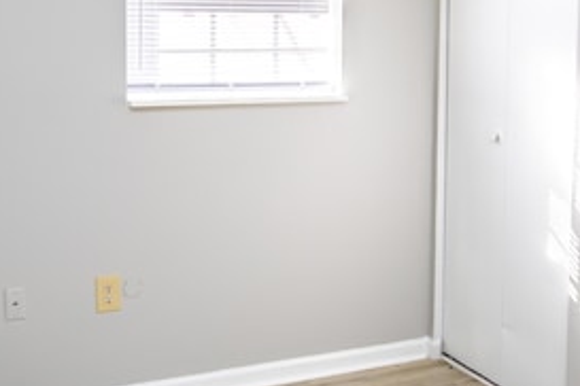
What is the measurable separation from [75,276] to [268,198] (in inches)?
32.2

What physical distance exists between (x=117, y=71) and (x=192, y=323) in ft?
3.42

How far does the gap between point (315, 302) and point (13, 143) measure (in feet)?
4.62

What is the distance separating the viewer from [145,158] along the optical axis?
104 inches

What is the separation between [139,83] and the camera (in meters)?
2.63

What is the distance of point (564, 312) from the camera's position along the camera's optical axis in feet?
8.68

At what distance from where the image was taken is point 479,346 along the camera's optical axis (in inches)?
122

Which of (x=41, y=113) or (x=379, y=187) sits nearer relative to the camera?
(x=41, y=113)

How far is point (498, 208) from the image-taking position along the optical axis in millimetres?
2902

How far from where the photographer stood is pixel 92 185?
2575 millimetres

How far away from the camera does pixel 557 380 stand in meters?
2.72

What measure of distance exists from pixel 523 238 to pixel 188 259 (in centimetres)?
131

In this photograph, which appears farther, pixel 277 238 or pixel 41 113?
pixel 277 238

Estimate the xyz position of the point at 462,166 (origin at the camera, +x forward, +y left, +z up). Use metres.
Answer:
(3.07, -0.74, 0.13)

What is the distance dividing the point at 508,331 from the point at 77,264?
67.4 inches

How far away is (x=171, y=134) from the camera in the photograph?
8.76 feet

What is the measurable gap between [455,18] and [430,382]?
155cm

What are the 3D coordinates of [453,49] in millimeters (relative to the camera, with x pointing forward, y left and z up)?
(3044, -710, 633)

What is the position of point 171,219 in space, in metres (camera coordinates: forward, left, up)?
(2.73, 0.47, -0.10)

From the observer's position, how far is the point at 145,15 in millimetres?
2595
